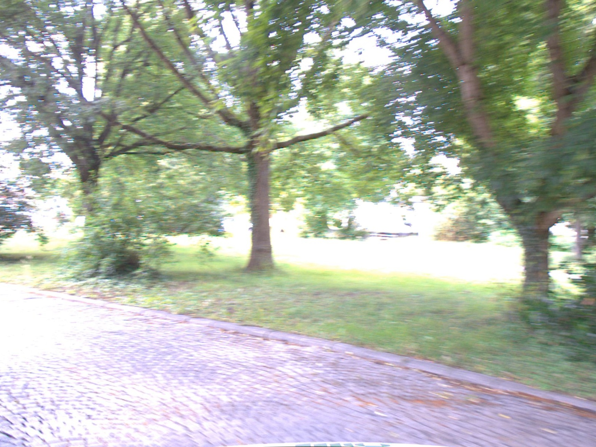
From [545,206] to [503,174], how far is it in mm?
531

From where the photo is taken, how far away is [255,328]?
25.9 feet

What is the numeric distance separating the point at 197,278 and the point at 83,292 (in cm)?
244

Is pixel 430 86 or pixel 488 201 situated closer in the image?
pixel 488 201

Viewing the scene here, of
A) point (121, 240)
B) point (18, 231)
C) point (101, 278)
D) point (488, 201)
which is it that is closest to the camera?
point (488, 201)

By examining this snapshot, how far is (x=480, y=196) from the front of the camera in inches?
252

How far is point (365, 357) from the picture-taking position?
6.51 m

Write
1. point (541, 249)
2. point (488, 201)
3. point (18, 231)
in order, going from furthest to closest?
point (18, 231) → point (541, 249) → point (488, 201)

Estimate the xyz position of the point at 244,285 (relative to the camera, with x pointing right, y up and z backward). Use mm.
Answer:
(-1035, -1158, -11806)

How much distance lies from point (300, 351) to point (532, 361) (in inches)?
99.8

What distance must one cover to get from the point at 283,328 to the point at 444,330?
6.68ft

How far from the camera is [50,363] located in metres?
6.19

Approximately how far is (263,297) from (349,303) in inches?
58.2

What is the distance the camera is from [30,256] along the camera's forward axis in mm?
17938

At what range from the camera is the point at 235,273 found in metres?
14.7

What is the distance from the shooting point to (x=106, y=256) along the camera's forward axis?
12.4m

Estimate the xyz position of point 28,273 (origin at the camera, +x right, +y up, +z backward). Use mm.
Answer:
(-6097, -1073, -13725)

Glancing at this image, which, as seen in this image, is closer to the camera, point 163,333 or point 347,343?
point 347,343

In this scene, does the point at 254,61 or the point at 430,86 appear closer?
the point at 254,61

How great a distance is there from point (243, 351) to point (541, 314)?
11.0 ft

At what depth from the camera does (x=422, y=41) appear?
476 cm

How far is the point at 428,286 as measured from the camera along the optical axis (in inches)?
524

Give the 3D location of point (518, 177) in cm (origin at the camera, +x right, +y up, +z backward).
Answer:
(215, 42, -582)
